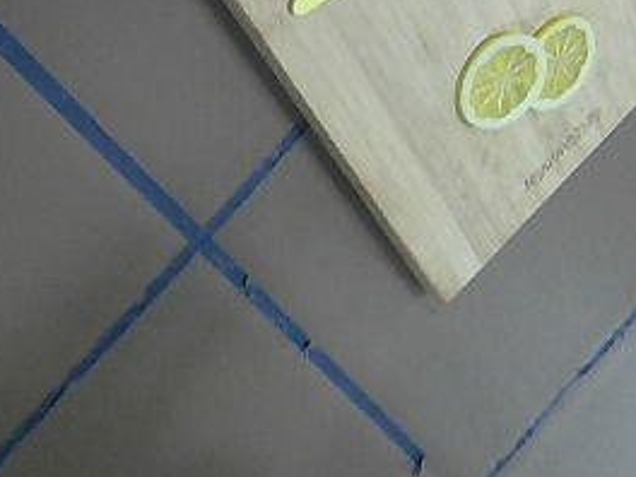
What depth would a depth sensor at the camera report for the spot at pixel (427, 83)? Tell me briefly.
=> Depth: 62.7 centimetres.
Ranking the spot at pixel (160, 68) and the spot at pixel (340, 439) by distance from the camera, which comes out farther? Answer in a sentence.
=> The spot at pixel (340, 439) is farther.
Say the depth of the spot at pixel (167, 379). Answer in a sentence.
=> That's 63.6 centimetres.
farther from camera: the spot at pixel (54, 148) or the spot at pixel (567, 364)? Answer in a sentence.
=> That would be the spot at pixel (567, 364).
